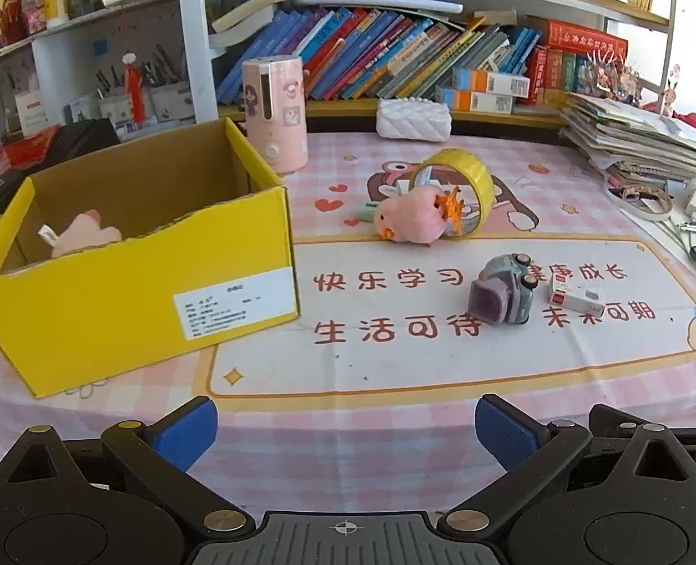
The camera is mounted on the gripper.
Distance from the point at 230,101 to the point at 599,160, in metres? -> Around 0.677 m
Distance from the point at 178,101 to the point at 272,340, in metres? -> Around 0.736 m
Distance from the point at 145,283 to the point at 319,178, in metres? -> Around 0.340 m
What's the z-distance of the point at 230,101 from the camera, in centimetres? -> Around 73.2 cm
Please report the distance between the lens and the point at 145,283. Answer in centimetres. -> Around 25.0 cm
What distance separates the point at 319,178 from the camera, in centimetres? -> Around 54.5 cm
